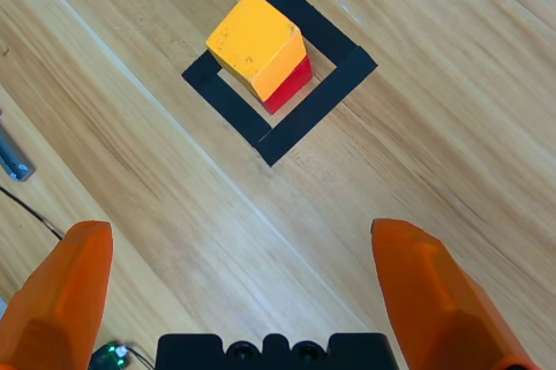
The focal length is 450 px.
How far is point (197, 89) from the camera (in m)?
0.347
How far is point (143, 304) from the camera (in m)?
0.349
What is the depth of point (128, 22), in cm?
36.5
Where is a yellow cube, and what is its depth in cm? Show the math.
Pixel: (256, 43)
Opposite edges: (227, 16), (290, 74)
Size in the image = sqrt((290 - 227)^2 + (74 - 16)^2) = 86 px
Physical size ≈ 5.1 cm
Distance = focal length * physical size / size in the image = 450 * 5.1 / 86 = 26.7 cm
